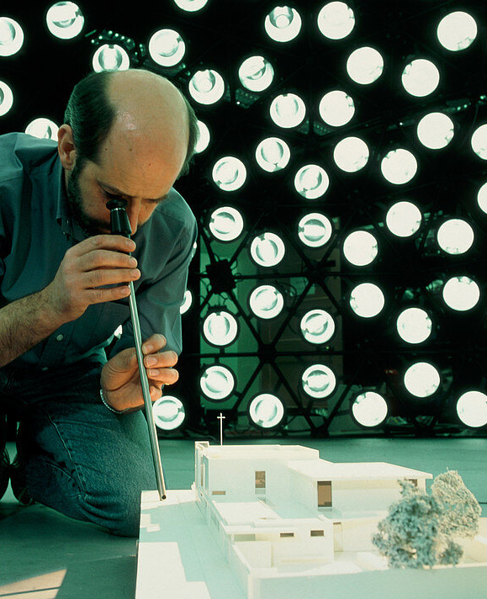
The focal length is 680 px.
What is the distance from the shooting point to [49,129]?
4021 millimetres

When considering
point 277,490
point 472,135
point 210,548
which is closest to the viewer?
point 210,548

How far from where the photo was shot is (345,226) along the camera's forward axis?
4.62 m

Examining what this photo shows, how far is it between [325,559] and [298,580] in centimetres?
22

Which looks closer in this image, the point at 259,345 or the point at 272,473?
the point at 272,473

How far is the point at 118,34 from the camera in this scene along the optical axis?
4.31 meters

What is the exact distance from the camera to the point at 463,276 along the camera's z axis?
4461mm

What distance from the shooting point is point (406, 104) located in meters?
4.42

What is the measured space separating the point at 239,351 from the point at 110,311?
289 cm

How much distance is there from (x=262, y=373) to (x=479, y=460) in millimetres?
1697

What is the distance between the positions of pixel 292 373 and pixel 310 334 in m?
0.30

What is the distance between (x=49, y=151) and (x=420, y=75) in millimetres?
3221

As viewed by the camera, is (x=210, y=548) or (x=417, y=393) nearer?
(x=210, y=548)

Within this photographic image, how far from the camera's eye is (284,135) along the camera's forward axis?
4571 millimetres

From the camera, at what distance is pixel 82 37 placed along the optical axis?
4133mm

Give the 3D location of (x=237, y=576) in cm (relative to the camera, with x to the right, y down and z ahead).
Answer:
(-1, 31, 79)

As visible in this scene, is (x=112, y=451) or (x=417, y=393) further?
(x=417, y=393)

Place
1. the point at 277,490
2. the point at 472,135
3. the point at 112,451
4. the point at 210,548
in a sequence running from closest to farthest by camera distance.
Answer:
the point at 210,548
the point at 277,490
the point at 112,451
the point at 472,135

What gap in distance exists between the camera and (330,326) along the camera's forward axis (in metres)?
4.67

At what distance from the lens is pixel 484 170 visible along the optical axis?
4304 mm

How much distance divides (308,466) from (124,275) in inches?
18.5

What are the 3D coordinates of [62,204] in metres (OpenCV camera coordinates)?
(-0.43, -0.23, 1.59)

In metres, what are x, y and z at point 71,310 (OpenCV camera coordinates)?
(-0.33, 0.02, 1.31)
